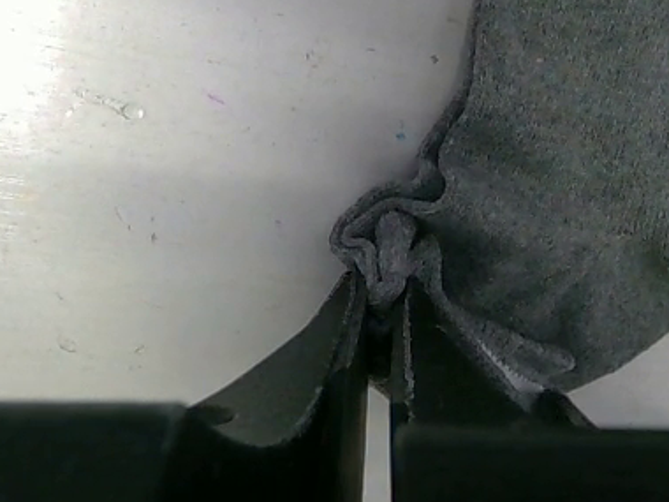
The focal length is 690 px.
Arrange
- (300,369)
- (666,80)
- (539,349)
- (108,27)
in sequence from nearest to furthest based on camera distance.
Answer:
(300,369) < (108,27) < (666,80) < (539,349)

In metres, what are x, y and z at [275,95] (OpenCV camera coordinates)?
(-0.011, -0.030, 0.132)

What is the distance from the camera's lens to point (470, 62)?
0.442 ft

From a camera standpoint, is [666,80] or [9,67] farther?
[666,80]

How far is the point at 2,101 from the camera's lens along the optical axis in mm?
124

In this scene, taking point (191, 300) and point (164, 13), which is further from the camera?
point (191, 300)

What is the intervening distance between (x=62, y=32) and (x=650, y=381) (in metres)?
0.179

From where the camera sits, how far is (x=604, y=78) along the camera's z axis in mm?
140

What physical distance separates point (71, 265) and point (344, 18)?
72 millimetres

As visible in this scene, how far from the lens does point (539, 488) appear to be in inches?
1.22

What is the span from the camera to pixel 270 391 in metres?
0.086

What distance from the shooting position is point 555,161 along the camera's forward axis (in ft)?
0.480

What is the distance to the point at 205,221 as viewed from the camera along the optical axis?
5.66 inches

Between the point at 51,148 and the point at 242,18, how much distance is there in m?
0.042

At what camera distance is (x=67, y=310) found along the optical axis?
149 millimetres

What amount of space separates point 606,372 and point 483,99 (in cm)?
9.1

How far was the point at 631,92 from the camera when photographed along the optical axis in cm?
14.2

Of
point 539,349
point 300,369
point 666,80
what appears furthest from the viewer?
point 539,349

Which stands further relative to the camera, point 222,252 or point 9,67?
point 222,252

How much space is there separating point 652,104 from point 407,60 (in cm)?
5.8

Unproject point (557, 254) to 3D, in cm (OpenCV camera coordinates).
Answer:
(5.2, 0.1, 15.7)

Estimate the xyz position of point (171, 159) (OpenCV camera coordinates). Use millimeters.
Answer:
(-31, -18, 135)

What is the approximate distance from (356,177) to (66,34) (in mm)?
60
